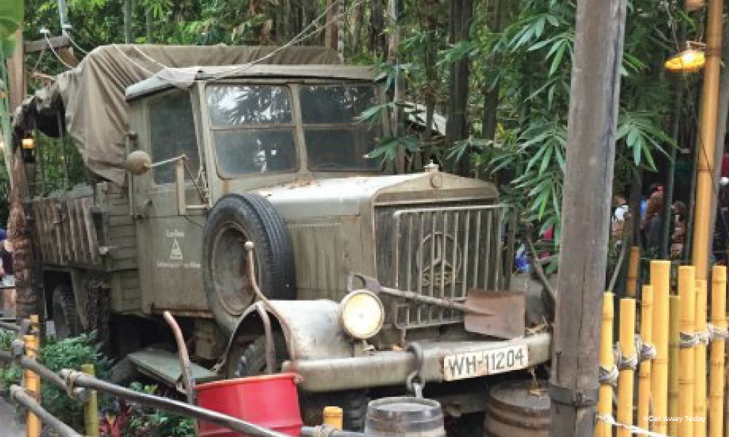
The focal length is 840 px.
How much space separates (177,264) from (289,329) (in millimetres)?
2288

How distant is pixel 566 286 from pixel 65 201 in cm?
593

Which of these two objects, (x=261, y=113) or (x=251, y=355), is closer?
(x=251, y=355)

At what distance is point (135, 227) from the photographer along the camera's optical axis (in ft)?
22.4

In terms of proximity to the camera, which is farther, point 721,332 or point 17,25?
point 17,25

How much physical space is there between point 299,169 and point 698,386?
2909mm

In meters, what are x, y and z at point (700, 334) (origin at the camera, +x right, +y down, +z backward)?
(1.57, 0.54, -3.95)

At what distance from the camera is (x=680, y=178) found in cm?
764

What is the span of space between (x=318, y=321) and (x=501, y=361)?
3.14 ft

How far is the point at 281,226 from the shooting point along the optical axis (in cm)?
488

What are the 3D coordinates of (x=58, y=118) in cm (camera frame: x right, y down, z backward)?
(-299, -98, -825)

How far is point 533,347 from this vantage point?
447 cm

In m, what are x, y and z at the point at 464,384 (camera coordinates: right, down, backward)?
(0.57, 0.95, -4.83)

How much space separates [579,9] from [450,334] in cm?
240

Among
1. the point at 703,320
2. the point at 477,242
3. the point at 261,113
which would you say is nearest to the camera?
the point at 703,320

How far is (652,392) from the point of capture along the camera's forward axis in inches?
152

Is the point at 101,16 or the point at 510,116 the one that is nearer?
the point at 510,116

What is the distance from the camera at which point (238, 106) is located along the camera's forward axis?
5.74m

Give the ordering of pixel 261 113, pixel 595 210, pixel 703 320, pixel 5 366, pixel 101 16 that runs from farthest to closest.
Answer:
1. pixel 101 16
2. pixel 5 366
3. pixel 261 113
4. pixel 703 320
5. pixel 595 210

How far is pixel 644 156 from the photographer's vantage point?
5355 mm

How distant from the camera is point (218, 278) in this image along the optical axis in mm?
5414

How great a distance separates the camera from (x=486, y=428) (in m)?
4.54

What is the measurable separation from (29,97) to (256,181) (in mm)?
4154
